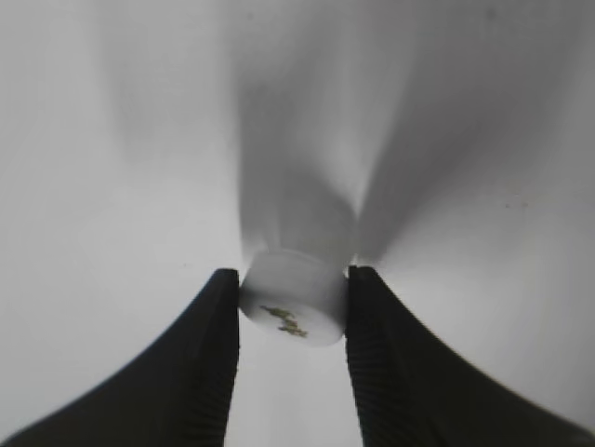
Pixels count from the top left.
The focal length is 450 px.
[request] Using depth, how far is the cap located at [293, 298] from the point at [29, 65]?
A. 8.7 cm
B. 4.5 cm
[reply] A. 8.7 cm
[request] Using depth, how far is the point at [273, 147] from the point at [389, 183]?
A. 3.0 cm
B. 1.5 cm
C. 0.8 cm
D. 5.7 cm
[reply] A. 3.0 cm
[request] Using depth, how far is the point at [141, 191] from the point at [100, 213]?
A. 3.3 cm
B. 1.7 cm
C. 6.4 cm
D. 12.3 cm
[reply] B. 1.7 cm
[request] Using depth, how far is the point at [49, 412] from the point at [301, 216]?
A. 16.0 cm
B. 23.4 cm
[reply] A. 16.0 cm
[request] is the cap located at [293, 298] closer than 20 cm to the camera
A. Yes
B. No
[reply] A. Yes
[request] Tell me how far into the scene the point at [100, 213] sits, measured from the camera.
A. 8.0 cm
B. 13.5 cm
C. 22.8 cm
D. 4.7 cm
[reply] B. 13.5 cm
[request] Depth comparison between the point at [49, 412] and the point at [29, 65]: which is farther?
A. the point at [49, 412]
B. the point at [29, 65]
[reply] A. the point at [49, 412]
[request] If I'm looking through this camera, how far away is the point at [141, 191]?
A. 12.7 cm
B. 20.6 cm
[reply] A. 12.7 cm
